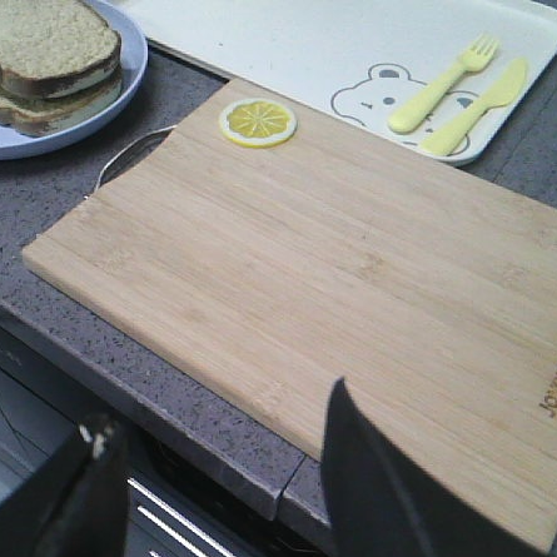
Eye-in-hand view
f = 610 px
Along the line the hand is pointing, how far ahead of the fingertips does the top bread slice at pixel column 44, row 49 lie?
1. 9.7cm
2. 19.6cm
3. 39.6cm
3.
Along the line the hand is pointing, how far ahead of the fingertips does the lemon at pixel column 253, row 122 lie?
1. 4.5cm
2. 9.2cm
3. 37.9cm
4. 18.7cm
3.
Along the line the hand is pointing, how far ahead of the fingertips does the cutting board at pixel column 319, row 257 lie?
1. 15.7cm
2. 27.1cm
2.
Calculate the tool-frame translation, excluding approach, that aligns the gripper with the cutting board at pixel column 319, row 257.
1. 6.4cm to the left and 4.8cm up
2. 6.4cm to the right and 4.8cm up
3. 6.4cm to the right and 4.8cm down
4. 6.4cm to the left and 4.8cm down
3.
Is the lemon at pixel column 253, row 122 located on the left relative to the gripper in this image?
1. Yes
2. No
2.
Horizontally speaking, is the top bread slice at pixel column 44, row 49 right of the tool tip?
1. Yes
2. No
2.
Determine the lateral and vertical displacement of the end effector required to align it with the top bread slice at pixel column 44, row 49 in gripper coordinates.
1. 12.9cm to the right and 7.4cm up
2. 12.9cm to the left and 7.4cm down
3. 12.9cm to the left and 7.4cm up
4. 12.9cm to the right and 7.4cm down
3.
